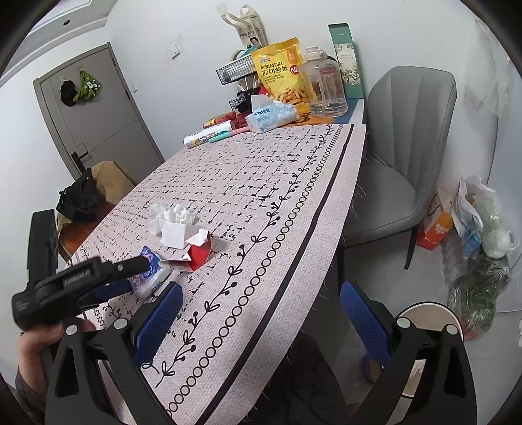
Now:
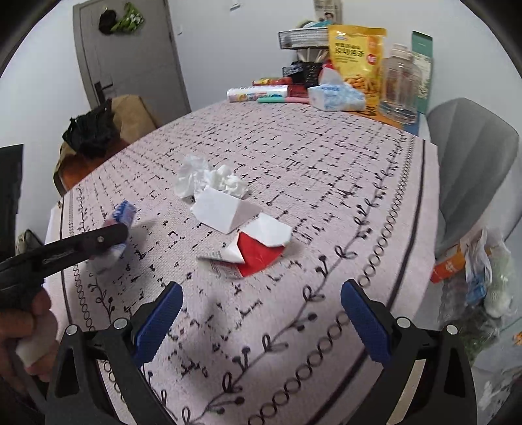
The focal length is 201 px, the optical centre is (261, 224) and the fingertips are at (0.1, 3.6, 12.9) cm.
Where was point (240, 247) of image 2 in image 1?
[190, 253]
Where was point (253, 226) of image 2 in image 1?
[194, 237]
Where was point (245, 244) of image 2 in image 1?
[194, 251]
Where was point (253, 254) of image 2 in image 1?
[198, 255]
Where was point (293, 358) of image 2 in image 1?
[223, 312]
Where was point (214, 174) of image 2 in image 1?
[170, 212]
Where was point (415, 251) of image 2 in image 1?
[321, 221]
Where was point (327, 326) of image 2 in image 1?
[244, 288]
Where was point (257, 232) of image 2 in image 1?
[196, 241]
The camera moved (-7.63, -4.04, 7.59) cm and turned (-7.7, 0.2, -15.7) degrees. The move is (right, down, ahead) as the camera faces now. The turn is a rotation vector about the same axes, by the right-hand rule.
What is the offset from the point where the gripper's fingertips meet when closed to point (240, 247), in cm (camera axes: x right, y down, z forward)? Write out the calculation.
In image 1: (190, 253)
Lens distortion: too large to triangulate
Depth: about 16.4 cm
Right of the camera = (x - centre x) * depth / focal length = (240 - 261) * 16.4 / 201 = -1.7 cm
Down from the camera = (y - centre y) * depth / focal length = (247 - 224) * 16.4 / 201 = 1.9 cm
Offset = (right, down, depth) - fingertips = (-1.7, 1.9, 16.4) - (0.1, 3.6, 12.9) = (-1.8, -1.7, 3.5) cm
Is that point where the fingertips would close? no
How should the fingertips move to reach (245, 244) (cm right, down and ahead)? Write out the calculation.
In image 1: (194, 251)
Lens distortion: too large to triangulate
Depth: about 16.2 cm
Right of the camera = (x - centre x) * depth / focal length = (245 - 261) * 16.2 / 201 = -1.3 cm
Down from the camera = (y - centre y) * depth / focal length = (244 - 224) * 16.2 / 201 = 1.6 cm
Offset = (right, down, depth) - fingertips = (-1.3, 1.6, 16.2) - (0.1, 3.6, 12.9) = (-1.4, -2.0, 3.3) cm
Is that point where the fingertips would close? no
